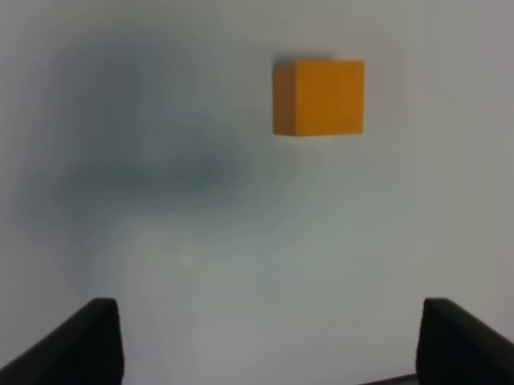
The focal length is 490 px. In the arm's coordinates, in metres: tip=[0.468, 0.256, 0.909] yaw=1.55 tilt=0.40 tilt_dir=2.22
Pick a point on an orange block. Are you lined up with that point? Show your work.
Orange block: at (318, 94)
Spot straight below the gripper: (175, 203)
Offset right in the picture ~ 0.078 m
Offset up in the picture ~ 0.061 m
Picture right, in the arm's axes = (cos(yaw), sin(yaw)) = (cos(1.55), sin(1.55)) = (0.021, 1.000)
Picture up, in the arm's axes = (-sin(yaw), cos(yaw)) = (-1.000, 0.021)
Move = offset right * picture right + offset up * picture up = 0.078 * (0.021, 1.000) + 0.061 * (-1.000, 0.021) = (-0.059, 0.079) m
Goal = tip + move = (0.468, 0.256) + (-0.059, 0.079) = (0.409, 0.335) m
Distance to move = sqrt((-0.059)**2 + 0.079**2) = 0.099 m
Lined up (within 0.02 m)? 0.099 >= 0.02, so no
